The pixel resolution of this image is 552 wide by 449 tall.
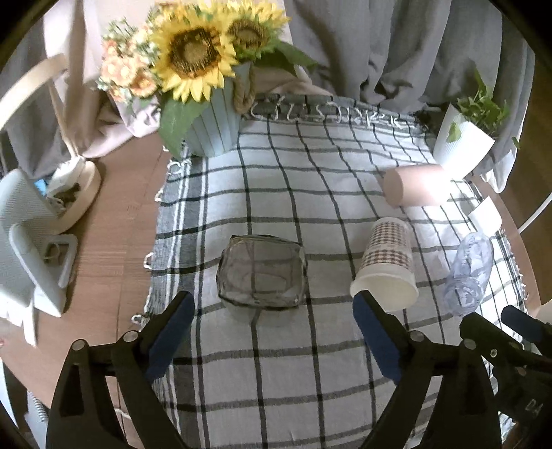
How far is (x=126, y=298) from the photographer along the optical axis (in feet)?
0.688

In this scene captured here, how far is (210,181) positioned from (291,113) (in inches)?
9.73

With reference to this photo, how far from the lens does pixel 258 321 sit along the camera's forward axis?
205 millimetres

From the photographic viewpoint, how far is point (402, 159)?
14.36 inches

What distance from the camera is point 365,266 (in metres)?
0.192

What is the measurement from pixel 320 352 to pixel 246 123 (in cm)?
41.6

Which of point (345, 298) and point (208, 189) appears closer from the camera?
point (345, 298)

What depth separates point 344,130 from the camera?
398 millimetres

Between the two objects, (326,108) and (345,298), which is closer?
(345,298)

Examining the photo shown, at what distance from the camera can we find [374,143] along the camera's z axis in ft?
1.261

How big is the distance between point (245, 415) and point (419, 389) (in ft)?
0.603

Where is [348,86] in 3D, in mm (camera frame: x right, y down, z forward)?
(168, -332, 368)

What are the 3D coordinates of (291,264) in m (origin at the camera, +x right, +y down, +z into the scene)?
(0.012, 0.020, 0.144)

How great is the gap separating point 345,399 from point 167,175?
39.5 cm

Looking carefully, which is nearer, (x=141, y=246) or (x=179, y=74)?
(x=179, y=74)

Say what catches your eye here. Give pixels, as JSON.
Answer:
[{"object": "grey glass", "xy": [261, 273]}]

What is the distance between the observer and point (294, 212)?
278mm

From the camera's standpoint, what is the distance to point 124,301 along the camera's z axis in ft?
0.680
